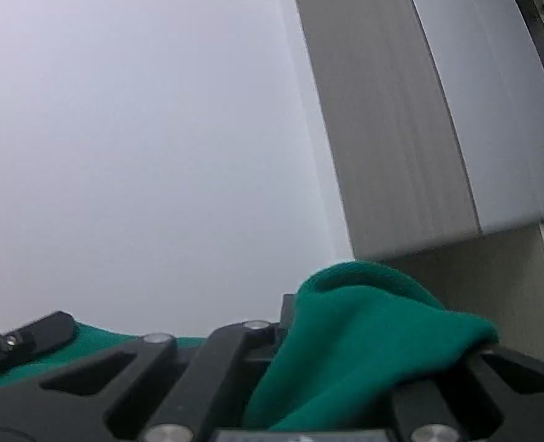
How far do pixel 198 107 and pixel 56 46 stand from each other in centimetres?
47.0

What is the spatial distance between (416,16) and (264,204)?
0.702 metres

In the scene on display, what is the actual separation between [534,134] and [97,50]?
140.3 cm

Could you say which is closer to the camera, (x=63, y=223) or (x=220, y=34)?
(x=63, y=223)

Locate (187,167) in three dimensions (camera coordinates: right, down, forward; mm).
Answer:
(-239, -149, 1248)

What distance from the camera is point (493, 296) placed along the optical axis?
1.346 metres

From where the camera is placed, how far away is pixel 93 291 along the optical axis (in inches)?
41.45

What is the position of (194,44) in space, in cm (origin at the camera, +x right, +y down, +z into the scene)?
(-25.3, -55.7, 133.7)

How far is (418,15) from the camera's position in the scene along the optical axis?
1077mm

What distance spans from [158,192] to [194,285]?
268 mm

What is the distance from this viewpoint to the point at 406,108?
3.747 feet

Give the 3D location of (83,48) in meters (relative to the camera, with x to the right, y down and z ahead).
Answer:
(-0.552, -0.489, 1.147)

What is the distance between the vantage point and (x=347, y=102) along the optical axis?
133.2 centimetres

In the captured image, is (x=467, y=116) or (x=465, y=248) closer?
(x=467, y=116)

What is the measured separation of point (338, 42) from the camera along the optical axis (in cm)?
134.2

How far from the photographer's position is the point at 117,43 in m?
1.206

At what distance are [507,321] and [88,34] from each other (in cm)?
158.8

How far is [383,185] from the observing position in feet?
4.080

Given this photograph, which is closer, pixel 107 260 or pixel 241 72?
pixel 107 260

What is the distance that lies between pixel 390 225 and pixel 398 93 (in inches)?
14.55

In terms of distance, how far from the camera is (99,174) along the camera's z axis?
3.665ft
